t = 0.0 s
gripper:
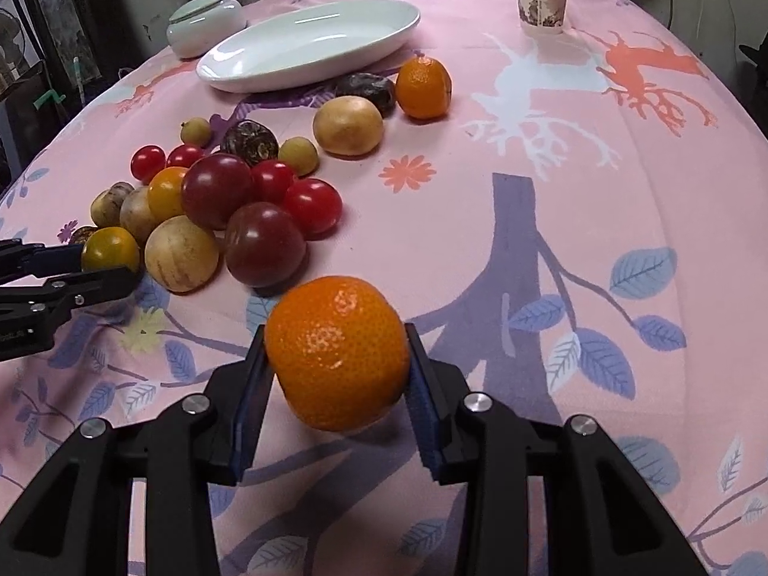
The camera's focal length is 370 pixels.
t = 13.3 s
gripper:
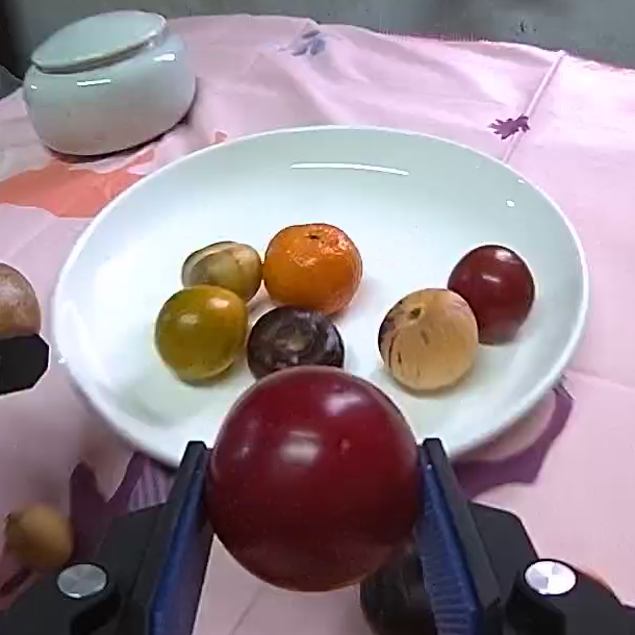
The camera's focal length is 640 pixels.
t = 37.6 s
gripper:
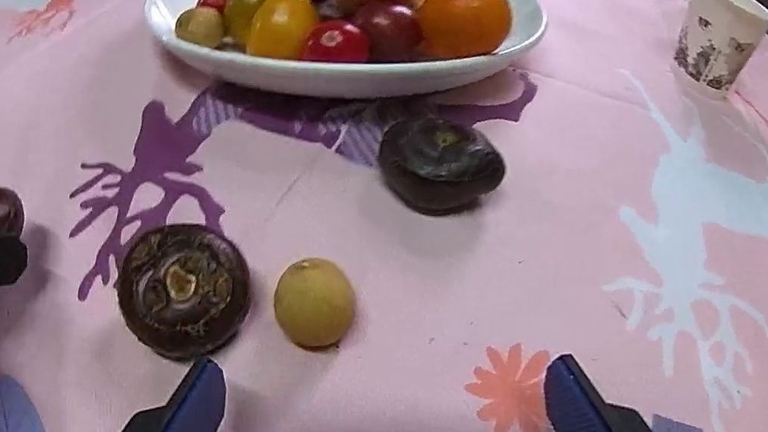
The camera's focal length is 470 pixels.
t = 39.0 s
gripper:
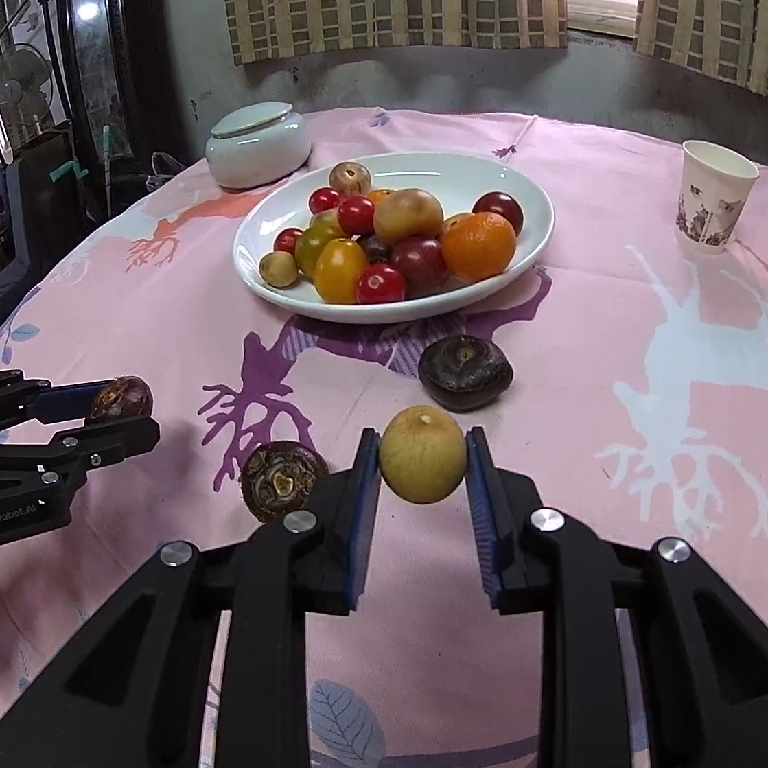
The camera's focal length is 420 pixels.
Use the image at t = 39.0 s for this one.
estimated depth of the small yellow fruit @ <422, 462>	0.104 m
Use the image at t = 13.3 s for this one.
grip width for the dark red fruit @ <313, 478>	0.039 m
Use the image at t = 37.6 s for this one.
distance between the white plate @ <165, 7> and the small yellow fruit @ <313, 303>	0.231 m
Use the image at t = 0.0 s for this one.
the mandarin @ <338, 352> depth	0.085 m
